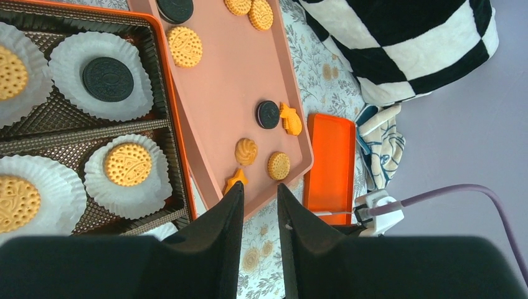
<question>If a pointer landed on the cookies when it was meant for the white paper cup, which direction would correct it, right or left? Format: JSON</question>
<answer>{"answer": "left"}</answer>
<question>Which direction, left or right, must x grow across the image so that the white paper cup gets a smaller x than the cookies? Format: JSON</question>
<answer>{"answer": "right"}</answer>
